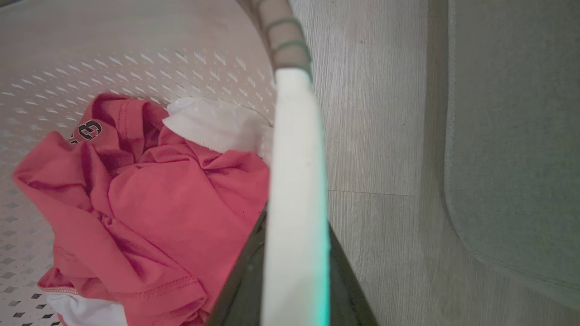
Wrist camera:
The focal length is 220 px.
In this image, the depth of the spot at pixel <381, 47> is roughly 38.5 centimetres.
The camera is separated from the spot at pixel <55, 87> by 17.0 centimetres.
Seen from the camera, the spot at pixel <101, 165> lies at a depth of 16.7 centimetres.
